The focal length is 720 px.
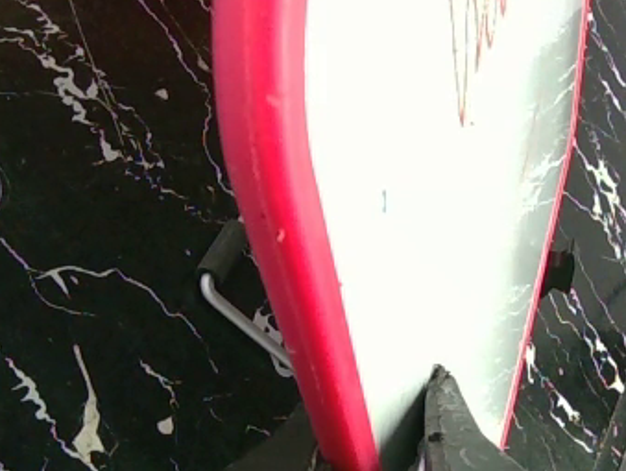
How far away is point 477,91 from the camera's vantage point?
0.138 metres

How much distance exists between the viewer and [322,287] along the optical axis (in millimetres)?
71

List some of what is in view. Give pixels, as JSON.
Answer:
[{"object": "whiteboard", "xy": [423, 183]}]

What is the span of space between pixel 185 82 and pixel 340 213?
0.236m

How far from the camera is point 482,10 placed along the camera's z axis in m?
0.133

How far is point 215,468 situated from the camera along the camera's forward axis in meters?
0.245

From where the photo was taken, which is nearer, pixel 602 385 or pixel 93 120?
pixel 93 120

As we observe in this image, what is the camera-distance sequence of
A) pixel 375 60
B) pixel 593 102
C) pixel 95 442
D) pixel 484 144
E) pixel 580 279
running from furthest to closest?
pixel 593 102, pixel 580 279, pixel 95 442, pixel 484 144, pixel 375 60

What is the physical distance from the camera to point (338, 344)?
0.079 meters

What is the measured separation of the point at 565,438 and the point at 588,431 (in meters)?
0.026

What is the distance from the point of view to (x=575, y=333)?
1.384 ft

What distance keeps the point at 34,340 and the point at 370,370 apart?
0.161 m

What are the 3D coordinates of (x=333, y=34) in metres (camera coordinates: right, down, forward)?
(0.002, -0.018, 0.066)

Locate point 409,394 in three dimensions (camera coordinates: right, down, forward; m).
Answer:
(0.016, 0.026, 0.116)

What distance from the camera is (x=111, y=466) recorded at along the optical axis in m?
0.225

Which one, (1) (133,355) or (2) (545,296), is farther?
(2) (545,296)

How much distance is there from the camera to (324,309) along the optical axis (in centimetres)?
7.3

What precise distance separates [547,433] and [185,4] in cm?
27.5
